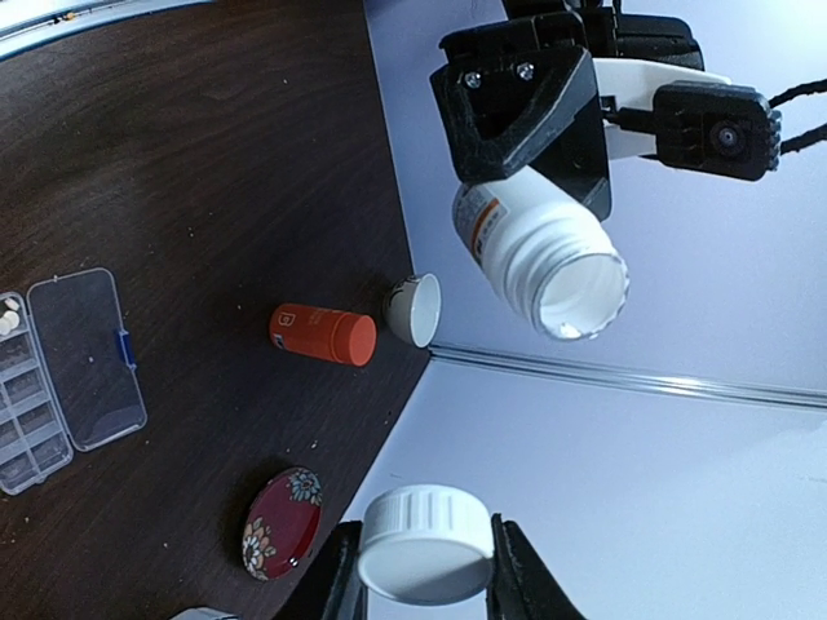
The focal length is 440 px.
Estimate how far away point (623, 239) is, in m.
0.66
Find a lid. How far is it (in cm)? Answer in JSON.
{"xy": [427, 545], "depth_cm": 7.4}
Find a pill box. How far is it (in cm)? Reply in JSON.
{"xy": [70, 393], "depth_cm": 24.8}
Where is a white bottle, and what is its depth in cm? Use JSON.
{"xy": [544, 251], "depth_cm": 9.3}
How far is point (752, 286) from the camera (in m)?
0.60
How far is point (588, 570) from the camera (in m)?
0.55
